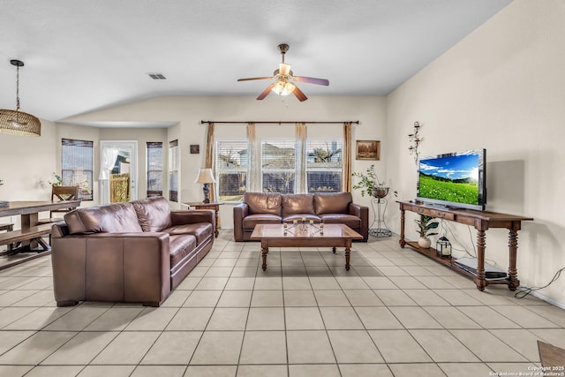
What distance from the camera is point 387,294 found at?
2.60 meters

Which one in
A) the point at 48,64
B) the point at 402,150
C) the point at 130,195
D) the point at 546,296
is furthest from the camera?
the point at 130,195

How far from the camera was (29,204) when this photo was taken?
12.0 ft

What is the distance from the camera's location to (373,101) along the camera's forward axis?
230 inches

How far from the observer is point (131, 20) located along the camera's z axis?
311cm

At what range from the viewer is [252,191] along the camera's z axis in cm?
579

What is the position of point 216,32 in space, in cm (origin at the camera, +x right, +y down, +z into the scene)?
(-82, -195, 335)

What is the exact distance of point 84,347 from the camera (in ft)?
5.86

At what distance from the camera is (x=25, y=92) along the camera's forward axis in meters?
4.54

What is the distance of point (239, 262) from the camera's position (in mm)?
3582

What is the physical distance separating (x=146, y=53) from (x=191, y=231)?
8.74 feet

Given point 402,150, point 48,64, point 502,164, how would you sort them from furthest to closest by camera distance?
point 402,150, point 48,64, point 502,164

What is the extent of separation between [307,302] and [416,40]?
11.6 feet

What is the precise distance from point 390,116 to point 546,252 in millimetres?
3833

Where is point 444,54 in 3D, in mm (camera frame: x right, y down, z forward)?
(2364, -1958, 3912)

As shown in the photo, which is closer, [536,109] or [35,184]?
[536,109]

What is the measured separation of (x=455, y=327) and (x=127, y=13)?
4357 millimetres

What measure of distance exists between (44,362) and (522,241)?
407 cm

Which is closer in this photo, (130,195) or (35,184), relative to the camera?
(35,184)

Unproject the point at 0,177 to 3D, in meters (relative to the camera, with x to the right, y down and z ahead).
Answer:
(-5.26, -0.21, 5.00)

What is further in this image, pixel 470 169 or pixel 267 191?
pixel 267 191

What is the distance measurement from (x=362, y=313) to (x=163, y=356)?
1.51 metres

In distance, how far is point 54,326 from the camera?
204 centimetres
